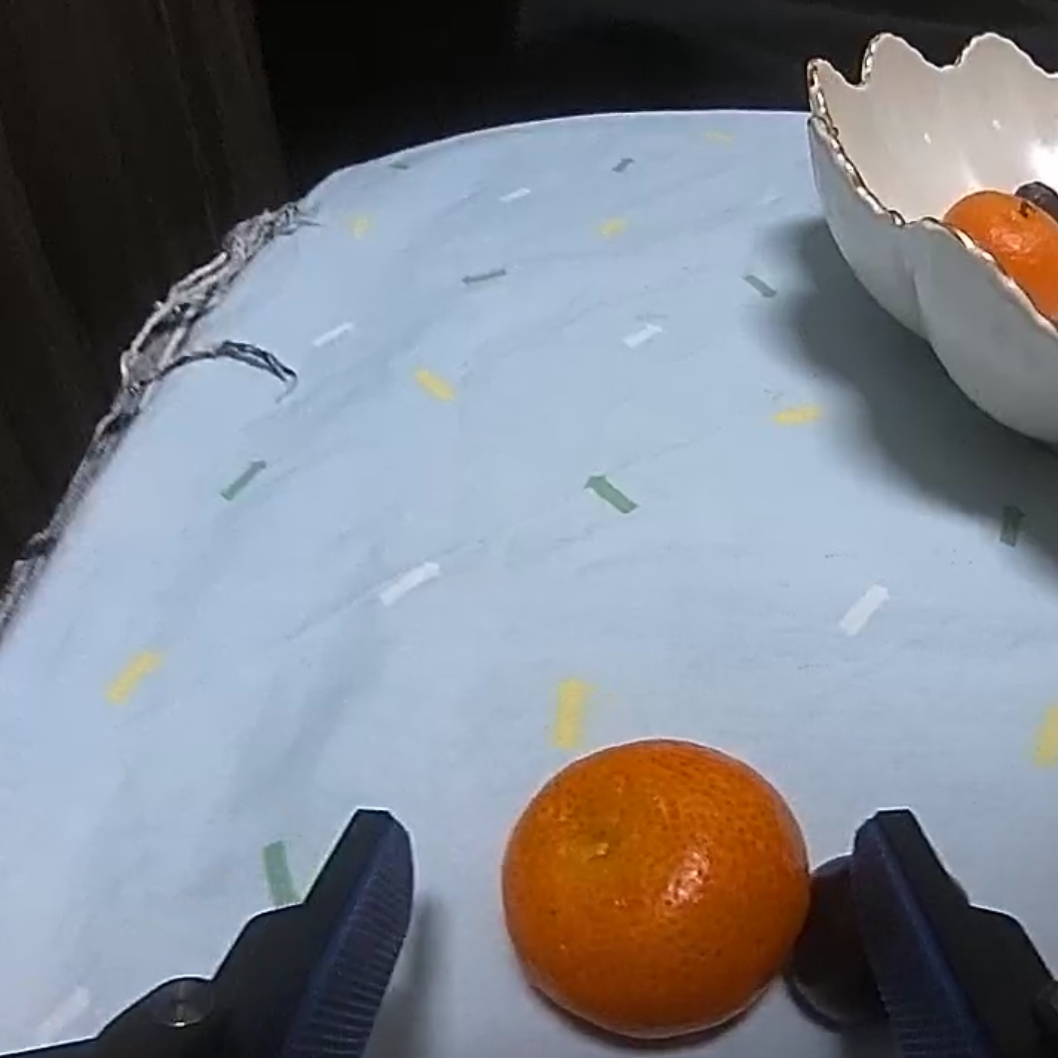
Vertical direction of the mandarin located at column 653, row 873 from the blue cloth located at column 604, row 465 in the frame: down
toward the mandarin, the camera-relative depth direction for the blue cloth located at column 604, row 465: closer
